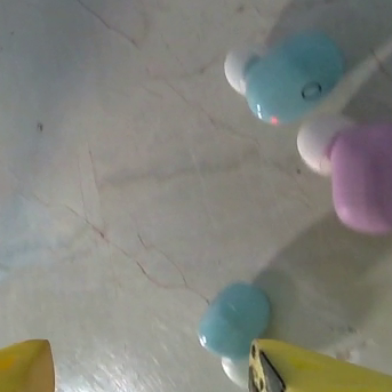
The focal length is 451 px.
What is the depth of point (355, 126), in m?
0.095
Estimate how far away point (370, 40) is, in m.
0.093
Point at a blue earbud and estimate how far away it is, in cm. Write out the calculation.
Pixel: (234, 320)
Opposite edges: (213, 354), (258, 287)
Apparent span = √((258 - 213)² + (354 - 287)²) = 81 px
Actual span ≈ 2.1 cm
Distance = focal length × actual span / apparent span = 451 × 2.1 / 81 = 11.7 cm
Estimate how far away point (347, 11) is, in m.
0.095
